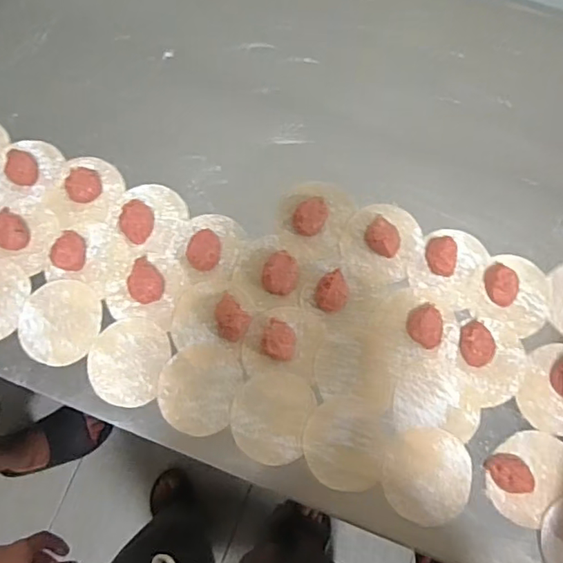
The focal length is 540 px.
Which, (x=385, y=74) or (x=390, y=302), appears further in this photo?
(x=385, y=74)

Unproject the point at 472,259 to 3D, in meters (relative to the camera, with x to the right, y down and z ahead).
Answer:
(0.191, -0.020, 0.552)

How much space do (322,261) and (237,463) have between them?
0.21m

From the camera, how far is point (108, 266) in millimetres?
550

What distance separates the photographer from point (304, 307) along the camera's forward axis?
1.767ft

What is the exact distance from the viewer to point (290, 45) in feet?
2.04

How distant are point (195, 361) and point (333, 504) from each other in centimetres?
18.5

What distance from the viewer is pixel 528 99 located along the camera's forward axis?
23.99 inches

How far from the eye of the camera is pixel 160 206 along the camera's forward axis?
22.33 inches

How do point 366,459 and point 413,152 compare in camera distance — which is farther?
point 413,152

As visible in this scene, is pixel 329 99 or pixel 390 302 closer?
pixel 390 302

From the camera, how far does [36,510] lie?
1.19 meters

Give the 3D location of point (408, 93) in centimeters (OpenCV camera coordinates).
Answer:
(13.8, -20.3, 60.8)

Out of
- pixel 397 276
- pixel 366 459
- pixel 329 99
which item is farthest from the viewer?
pixel 329 99

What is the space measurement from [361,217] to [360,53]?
192 mm

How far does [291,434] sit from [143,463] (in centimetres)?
82.6

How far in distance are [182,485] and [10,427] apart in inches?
16.15

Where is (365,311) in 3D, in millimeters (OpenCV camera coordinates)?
(83, 32, 538)

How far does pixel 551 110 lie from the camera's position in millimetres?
605

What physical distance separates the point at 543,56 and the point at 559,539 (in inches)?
19.66

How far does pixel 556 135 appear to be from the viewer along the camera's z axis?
598mm

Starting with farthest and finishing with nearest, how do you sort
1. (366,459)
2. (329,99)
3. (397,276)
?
(329,99), (397,276), (366,459)

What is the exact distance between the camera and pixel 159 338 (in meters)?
0.53
